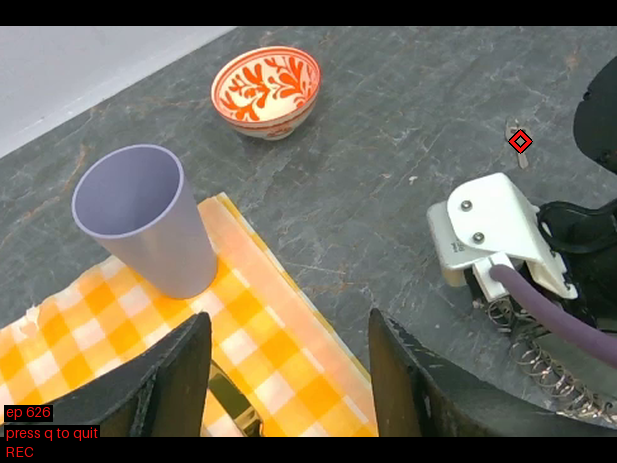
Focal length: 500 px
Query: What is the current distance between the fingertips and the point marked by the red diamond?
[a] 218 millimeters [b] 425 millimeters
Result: b
